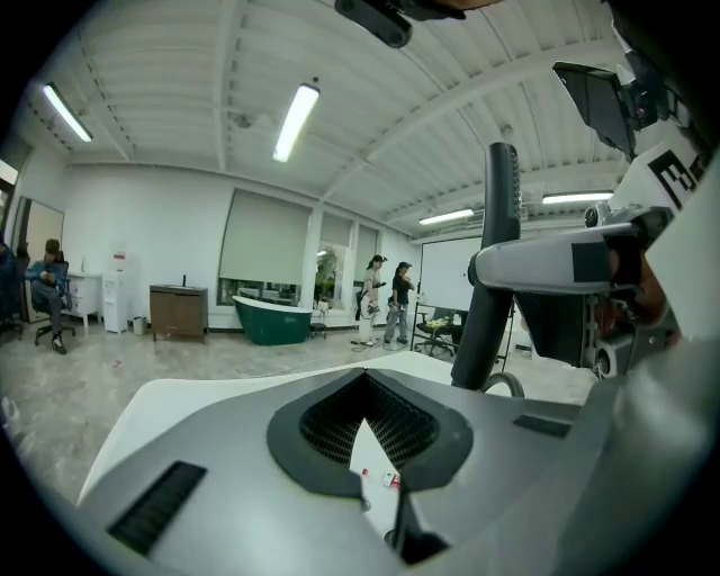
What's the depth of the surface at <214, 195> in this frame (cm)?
Roughly 206.8 centimeters from the viewpoint.
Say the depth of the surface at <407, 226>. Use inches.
The depth is 175.6 inches.
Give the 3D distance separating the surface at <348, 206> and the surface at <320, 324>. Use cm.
I get 247.3 centimeters.
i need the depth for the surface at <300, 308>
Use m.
Looks like 2.757 meters.
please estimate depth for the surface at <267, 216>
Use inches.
About 107.2 inches.
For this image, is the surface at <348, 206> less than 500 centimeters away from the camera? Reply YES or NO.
YES.
